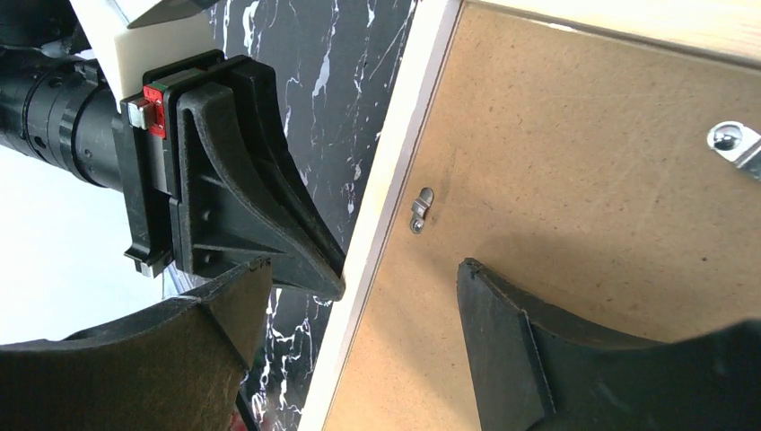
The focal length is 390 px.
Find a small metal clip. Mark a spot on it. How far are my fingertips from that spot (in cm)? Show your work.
Where the fingertips would meet: pixel (360, 265), depth ≈ 14.9 cm
Small metal clip: pixel (424, 201), depth ≈ 17.3 cm
Ahead = object depth − fingertip depth = 17.3 − 14.9 = 2.4 cm
Right of the fingertips ≈ 2.7 cm
Down from the fingertips ≈ -2.6 cm
Straight-line distance = √(ahead² + right² + down²) = √(2.4² + 2.7² + (-2.6)²) = 4.5 cm
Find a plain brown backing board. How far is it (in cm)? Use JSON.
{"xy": [590, 199], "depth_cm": 12.3}
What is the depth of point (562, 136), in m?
0.126
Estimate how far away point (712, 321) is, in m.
0.103
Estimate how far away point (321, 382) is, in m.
0.245
